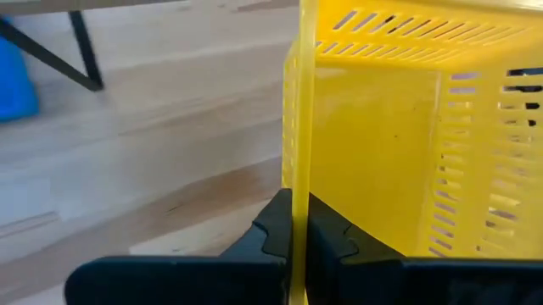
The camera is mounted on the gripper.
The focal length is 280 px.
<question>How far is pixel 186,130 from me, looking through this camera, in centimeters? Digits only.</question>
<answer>30.1</answer>
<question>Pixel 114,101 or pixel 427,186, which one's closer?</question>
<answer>pixel 427,186</answer>
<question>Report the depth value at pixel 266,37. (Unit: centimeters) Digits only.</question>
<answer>33.9</answer>
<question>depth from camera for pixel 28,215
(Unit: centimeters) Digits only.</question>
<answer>25.0</answer>
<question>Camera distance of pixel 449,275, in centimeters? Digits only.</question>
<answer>3.5</answer>
